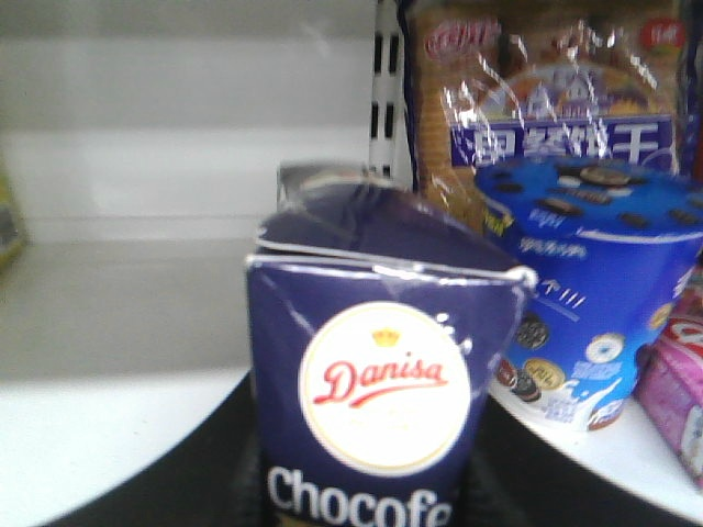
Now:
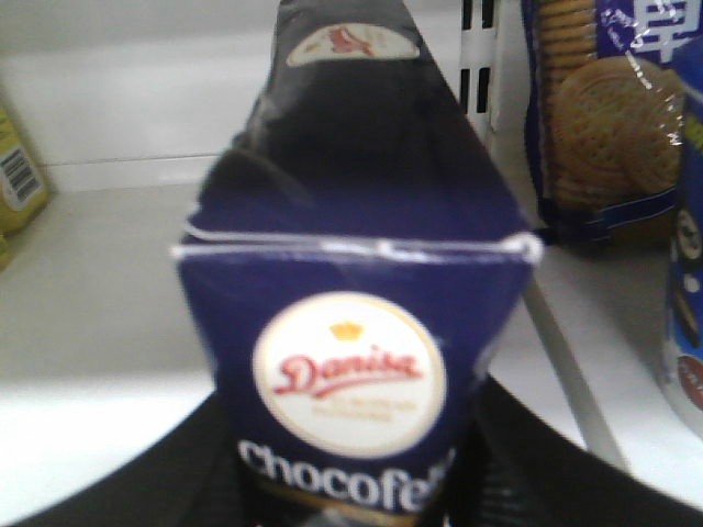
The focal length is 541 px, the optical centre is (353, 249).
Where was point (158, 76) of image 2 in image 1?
[133, 155]
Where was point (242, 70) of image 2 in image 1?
[202, 155]
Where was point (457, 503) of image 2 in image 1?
on the gripper
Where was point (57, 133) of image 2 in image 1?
[39, 194]
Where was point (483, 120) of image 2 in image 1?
hidden
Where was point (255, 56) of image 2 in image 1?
[214, 145]
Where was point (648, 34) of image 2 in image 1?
[484, 155]
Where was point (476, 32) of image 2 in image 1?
[380, 141]
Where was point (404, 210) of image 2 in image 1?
moved
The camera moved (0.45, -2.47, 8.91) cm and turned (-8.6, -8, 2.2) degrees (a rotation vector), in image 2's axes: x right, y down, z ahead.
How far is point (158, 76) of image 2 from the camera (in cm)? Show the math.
In image 1: (133, 155)
Lens distortion: small
Corrected for the turn = (133, 155) rotated by (8.6, 8, -2.2) degrees = (206, 82)
Shift in x = 206 - 158 = 48 px
Pixels from centre = 206 - 353 = -147 px
Depth = (focal length · move right - pixels from centre · move ahead) / shift = (541 · 0.45 - (-147) · 8.91) / 48 = (243.45 - (-1309.77)) / 48 = 1553.22 / 48 = 32.4 cm
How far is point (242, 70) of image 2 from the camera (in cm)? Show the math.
In image 1: (202, 155)
Lens distortion: small
Corrected for the turn = (202, 155) rotated by (8.6, 8, -2.2) degrees = (272, 77)
Shift in x = 272 - 242 = 30 px
Pixels from centre = 272 - 353 = -81 px
Depth = (focal length · move right - pixels from centre · move ahead) / shift = (541 · 0.45 - (-81) · 8.91) / 30 = (243.45 - (-721.71)) / 30 = 965.16 / 30 = 32.2 cm
